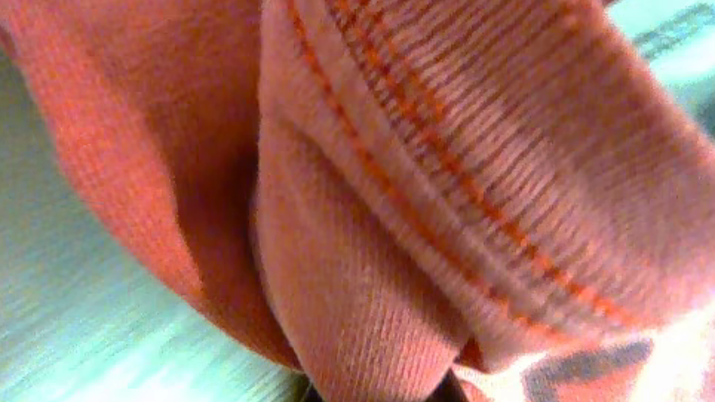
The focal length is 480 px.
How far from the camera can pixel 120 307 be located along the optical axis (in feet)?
0.341

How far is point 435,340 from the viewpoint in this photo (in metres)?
0.070

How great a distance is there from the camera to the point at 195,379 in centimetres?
11.6

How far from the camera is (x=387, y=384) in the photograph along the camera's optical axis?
0.227ft

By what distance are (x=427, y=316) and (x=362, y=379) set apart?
0.013 metres

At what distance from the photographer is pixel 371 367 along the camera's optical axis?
0.229 ft

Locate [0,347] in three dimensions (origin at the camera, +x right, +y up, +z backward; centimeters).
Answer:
(-6.9, -2.8, -9.9)

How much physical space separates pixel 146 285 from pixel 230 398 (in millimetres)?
37

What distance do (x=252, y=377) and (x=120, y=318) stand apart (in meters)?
0.035

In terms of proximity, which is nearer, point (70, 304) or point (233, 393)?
point (70, 304)

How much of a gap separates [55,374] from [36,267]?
2.5 centimetres

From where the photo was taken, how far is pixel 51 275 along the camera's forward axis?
0.097 metres

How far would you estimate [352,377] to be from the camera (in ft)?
0.244

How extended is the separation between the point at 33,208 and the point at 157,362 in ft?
0.139

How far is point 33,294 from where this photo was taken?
0.097m

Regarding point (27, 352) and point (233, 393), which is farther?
point (233, 393)

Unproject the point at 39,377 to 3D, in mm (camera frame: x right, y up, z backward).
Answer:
(-64, -36, -103)

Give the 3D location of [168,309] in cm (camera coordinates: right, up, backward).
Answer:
(-4.1, -2.3, -10.8)

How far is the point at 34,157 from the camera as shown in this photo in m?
0.089
